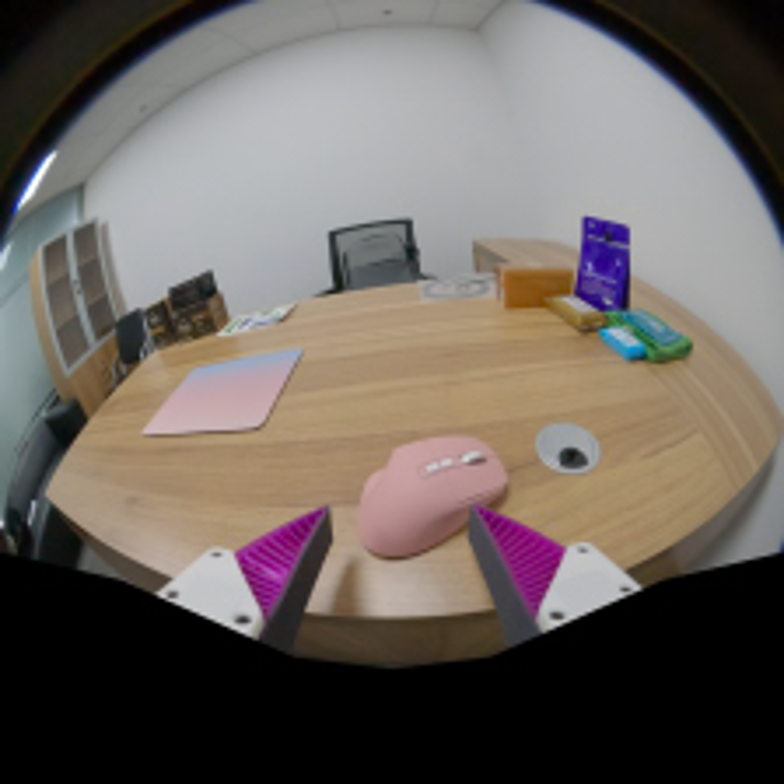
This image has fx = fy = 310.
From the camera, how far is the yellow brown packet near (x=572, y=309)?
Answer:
The depth is 17.2 inches.
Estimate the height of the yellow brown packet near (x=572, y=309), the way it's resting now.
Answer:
It's 1.3 inches tall.
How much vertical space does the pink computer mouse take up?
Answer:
It's 1.7 inches tall.
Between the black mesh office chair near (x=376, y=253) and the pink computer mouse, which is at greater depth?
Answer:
The black mesh office chair is the more distant one.
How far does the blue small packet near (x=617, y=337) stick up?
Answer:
It's 0.8 inches tall.
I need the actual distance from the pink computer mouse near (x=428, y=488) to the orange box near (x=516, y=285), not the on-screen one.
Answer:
That's roughly 18.0 inches.
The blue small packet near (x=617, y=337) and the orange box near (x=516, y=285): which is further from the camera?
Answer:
Farther: the orange box
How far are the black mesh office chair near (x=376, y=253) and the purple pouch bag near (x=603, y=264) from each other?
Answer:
It comes to 40.8 inches.
